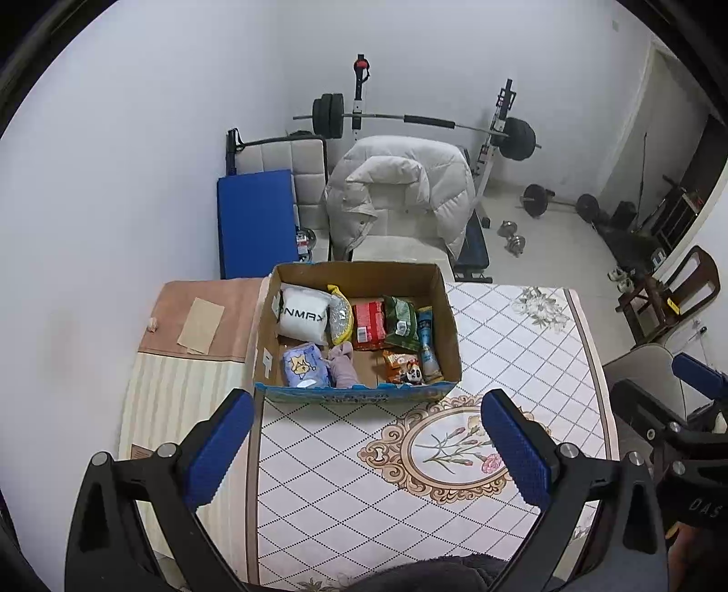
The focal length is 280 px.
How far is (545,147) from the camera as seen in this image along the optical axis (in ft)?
5.695

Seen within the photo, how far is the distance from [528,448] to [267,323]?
48.0 centimetres

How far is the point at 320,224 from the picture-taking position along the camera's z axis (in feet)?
3.748

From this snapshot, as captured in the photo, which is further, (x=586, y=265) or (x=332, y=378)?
(x=586, y=265)

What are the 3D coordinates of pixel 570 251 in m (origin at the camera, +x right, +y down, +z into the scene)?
(1.685, -0.477, 1.817)

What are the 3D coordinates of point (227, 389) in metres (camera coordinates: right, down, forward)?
(-0.279, 0.161, 0.494)

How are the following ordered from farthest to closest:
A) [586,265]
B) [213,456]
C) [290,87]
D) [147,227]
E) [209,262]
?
[586,265]
[290,87]
[209,262]
[147,227]
[213,456]

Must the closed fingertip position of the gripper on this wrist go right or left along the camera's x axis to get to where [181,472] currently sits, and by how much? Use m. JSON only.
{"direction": "left", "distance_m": 0.055}

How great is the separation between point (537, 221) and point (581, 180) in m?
0.856

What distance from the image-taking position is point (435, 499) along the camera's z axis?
0.398 m

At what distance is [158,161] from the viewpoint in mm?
498

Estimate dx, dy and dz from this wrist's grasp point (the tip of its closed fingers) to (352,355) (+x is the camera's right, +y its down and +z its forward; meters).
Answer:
(-0.027, 0.053, 0.390)

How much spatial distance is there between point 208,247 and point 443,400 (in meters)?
0.883

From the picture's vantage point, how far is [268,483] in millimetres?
403

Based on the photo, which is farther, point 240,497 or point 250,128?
point 250,128

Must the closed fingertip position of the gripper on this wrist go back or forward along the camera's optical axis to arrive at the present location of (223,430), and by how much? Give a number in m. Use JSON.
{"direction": "back", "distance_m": 0.047}

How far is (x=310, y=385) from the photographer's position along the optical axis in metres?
0.470

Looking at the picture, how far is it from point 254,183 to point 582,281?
2201 mm

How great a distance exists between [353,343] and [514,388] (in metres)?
0.353

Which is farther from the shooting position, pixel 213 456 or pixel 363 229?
pixel 363 229

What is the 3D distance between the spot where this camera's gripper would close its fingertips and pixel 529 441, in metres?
0.080

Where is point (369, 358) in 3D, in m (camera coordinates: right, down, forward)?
(0.005, 0.097, 0.539)

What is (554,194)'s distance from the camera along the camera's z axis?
2.100m

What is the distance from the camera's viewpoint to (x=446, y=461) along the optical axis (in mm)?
436

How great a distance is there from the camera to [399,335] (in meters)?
0.508

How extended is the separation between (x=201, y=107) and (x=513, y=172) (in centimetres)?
237.7

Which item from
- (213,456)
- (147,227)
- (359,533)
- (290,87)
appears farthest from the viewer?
(290,87)
